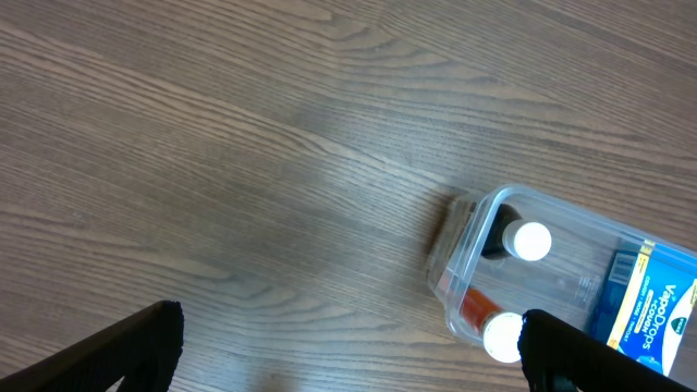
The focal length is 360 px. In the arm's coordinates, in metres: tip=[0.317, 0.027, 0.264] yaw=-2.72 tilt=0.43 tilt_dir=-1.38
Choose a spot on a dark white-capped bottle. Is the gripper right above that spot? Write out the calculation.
Dark white-capped bottle: pixel (518, 239)
Spot straight below the gripper: (321, 220)
Gap right in the picture ≈ 0.144 m
Gap up in the picture ≈ -0.002 m
Picture right, in the arm's axes = (cos(yaw), sin(yaw)) = (cos(-2.72), sin(-2.72)) = (-0.912, -0.409)
Picture up, in the arm's axes = (-sin(yaw), cos(yaw)) = (0.409, -0.912)
Move = gap right × picture right + gap up × picture up = 0.144 × (-0.912, -0.409) + (-0.002) × (0.409, -0.912) = (-0.132, -0.057) m
Target = tip + move = (0.317, 0.027) + (-0.132, -0.057) = (0.185, -0.030) m
Length of the move = √((-0.132)² + (-0.057)²) = 0.144 m
Lined up (within 0.02 m)? 0.144 ≥ 0.02, so no
